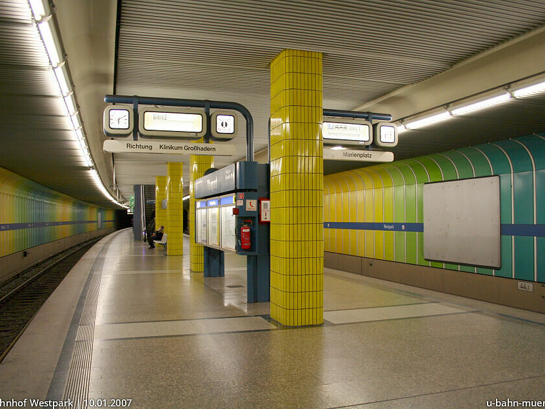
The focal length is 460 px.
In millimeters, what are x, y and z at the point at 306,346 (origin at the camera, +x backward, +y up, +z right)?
(-5419, -1667, 403)

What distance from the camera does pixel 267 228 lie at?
821 centimetres

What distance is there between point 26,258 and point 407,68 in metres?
18.0

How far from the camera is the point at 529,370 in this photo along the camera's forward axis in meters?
4.53

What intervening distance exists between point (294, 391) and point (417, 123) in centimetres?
512

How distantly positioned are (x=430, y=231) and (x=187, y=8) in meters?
8.12

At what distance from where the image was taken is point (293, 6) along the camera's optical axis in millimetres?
4813

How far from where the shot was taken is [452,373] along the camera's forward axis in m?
4.45

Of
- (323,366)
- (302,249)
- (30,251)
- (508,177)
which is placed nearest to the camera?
(323,366)

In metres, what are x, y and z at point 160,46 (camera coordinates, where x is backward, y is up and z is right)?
(-5.87, 2.00, -1.42)

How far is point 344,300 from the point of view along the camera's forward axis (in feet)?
28.0

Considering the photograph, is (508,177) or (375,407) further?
(508,177)

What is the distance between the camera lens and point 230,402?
149 inches

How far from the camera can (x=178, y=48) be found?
5.91m

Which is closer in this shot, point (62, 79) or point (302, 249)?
point (62, 79)

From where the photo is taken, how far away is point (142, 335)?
5.96 meters

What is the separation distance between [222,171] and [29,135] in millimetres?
3855

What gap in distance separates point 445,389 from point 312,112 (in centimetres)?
391

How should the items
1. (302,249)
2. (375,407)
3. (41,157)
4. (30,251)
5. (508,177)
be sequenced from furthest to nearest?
(30,251), (41,157), (508,177), (302,249), (375,407)

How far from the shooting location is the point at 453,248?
10185 mm

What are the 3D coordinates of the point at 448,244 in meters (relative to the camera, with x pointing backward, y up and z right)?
(-10.33, -0.90, 3.98)

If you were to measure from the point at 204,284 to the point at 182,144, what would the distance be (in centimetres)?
471

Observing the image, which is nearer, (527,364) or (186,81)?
(527,364)
